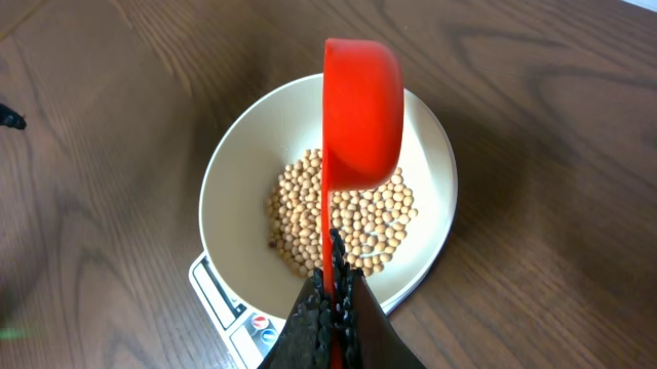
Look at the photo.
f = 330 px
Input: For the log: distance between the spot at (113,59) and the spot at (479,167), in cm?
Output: 54.6 cm or so.
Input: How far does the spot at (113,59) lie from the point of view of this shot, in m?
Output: Around 0.514 m.
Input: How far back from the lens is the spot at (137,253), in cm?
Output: The camera is 36.2 cm from the spot at (137,253).
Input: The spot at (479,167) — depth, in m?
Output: 0.282 m from the camera.
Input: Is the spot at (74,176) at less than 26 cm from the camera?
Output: No
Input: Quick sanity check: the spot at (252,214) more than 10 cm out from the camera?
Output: Yes
